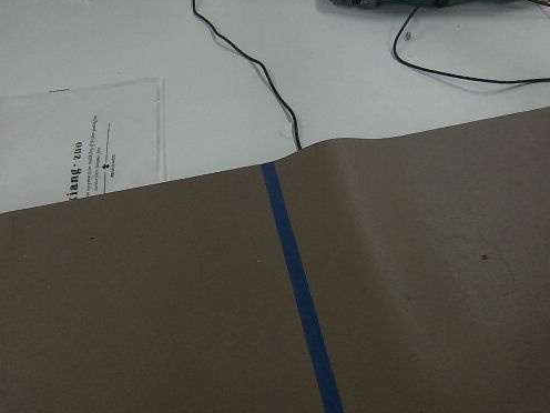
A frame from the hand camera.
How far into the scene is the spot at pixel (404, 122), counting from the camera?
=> 55.9 cm
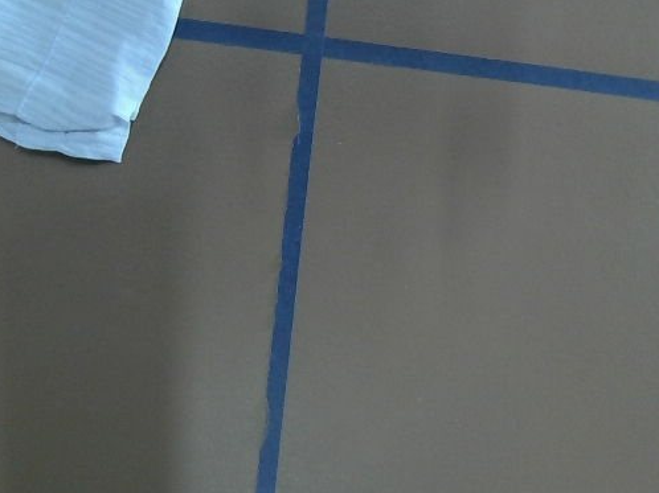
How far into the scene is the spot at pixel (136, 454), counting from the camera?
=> 30.9 cm
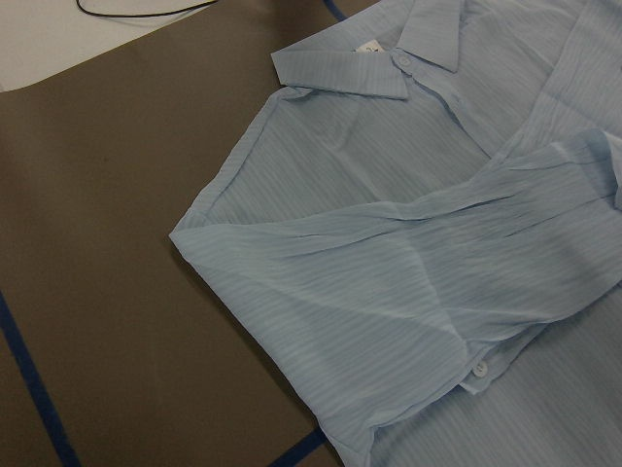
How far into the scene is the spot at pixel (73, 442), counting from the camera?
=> 29.7 cm
